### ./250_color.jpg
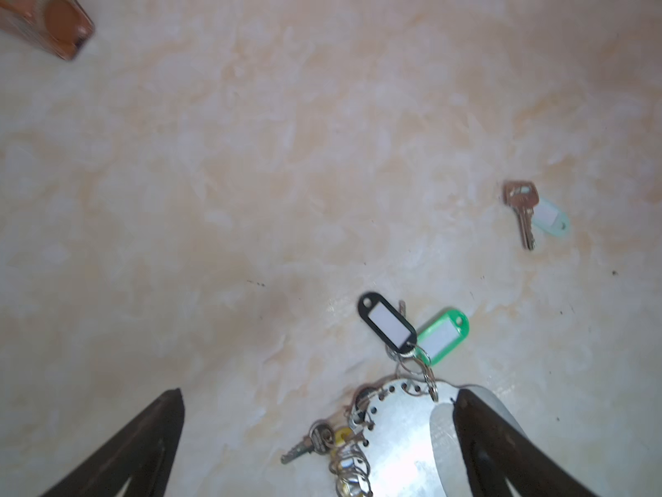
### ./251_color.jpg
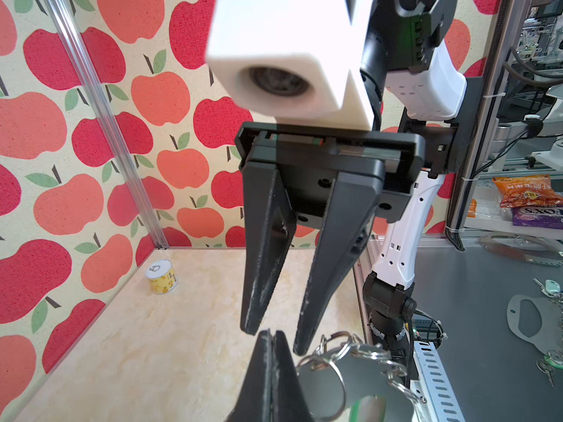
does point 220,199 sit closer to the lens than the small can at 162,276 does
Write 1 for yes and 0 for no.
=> 0
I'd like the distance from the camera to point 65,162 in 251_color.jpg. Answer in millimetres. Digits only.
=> 608
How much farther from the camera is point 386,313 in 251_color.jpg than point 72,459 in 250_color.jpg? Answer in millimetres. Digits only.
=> 272
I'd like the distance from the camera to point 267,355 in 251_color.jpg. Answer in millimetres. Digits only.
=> 78
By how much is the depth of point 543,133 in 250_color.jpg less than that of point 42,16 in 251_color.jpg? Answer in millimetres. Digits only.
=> 304
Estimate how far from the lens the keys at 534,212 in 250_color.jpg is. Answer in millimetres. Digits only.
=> 234
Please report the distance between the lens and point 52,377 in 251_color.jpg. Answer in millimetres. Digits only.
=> 519
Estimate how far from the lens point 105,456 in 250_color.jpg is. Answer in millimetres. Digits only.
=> 64
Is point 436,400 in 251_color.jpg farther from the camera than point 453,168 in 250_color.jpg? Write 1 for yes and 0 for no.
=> 1
